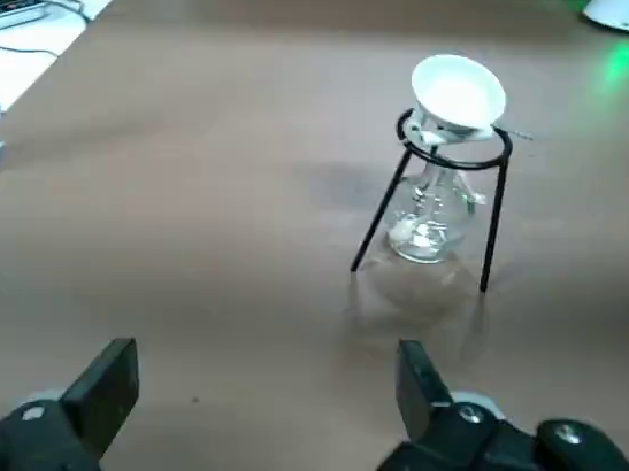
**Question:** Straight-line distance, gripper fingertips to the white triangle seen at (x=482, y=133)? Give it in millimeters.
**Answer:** roughly 217 mm

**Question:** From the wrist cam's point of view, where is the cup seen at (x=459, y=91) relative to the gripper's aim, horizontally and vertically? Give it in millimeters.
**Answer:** right by 119 mm and up by 107 mm

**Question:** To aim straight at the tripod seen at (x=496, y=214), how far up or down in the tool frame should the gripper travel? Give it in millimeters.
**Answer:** up by 17 mm

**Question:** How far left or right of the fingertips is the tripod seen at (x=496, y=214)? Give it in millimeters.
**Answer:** right by 161 mm

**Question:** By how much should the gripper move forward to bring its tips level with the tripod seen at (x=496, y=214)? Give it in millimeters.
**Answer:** roughly 193 mm

